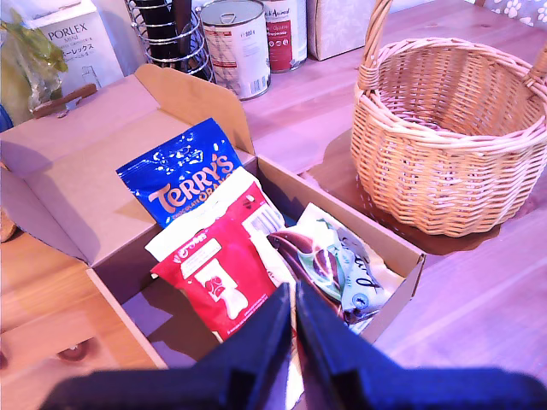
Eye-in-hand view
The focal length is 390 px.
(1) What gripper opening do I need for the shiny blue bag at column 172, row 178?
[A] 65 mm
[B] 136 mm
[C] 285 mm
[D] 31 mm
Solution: A
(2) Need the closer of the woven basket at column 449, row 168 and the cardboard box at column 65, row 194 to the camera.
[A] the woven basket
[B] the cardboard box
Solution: A
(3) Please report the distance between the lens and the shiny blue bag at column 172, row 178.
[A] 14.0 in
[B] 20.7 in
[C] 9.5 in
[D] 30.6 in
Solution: A
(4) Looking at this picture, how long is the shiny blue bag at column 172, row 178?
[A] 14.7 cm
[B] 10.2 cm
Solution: B
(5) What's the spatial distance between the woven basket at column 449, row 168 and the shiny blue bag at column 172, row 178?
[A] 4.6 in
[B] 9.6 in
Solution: B
